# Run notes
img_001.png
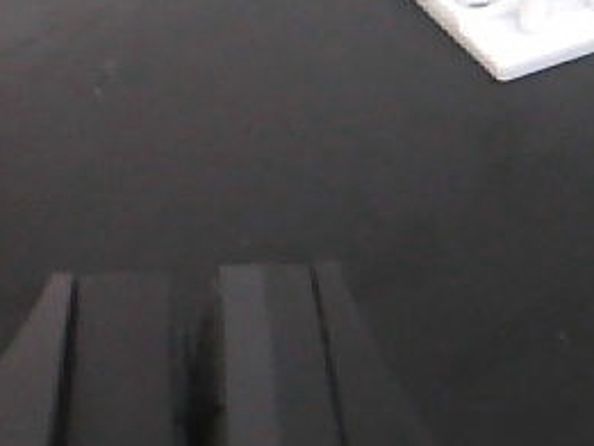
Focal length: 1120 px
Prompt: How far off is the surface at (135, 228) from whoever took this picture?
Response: 37.3 centimeters

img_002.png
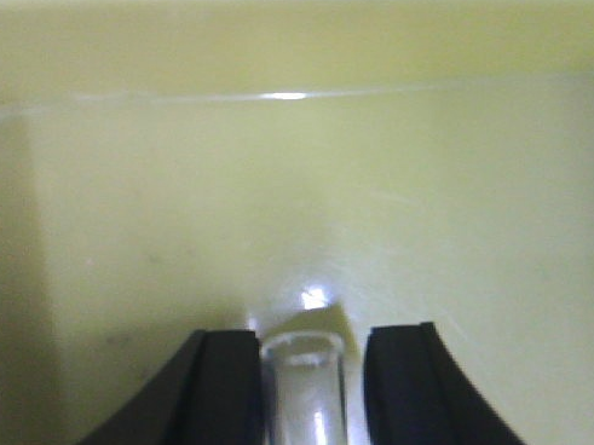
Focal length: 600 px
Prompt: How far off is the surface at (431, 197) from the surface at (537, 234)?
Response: 3.6 centimeters

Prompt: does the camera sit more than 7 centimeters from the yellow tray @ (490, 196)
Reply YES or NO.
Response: YES

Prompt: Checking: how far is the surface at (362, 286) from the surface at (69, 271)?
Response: 6.9 centimeters

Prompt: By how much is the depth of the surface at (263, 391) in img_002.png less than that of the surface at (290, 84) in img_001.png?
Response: 31.6 centimeters

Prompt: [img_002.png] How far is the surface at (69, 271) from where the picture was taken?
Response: 13.4 centimeters

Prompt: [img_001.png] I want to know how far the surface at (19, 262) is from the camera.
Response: 36.9 centimeters

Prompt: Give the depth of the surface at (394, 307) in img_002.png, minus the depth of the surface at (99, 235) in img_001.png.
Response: -21.9 centimeters

